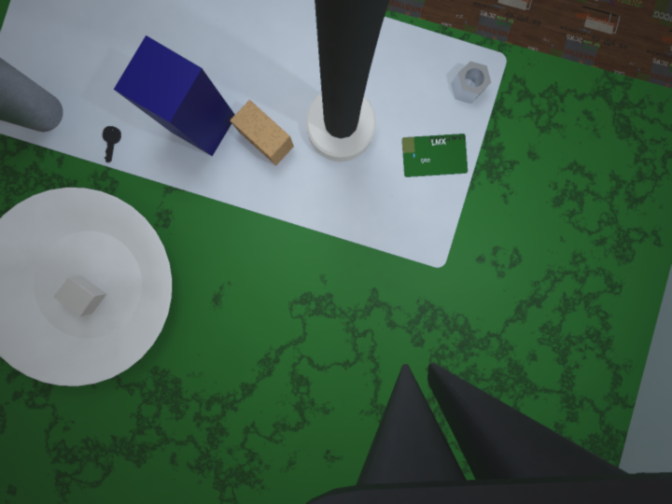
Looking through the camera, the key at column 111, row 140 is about 34.6 cm away.
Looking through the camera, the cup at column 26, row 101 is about 30.5 cm away.
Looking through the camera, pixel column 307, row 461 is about 34.9 cm away.
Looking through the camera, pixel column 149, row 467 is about 34.7 cm away.
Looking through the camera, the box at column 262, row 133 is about 31.9 cm away.
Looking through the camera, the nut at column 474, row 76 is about 34.5 cm away.
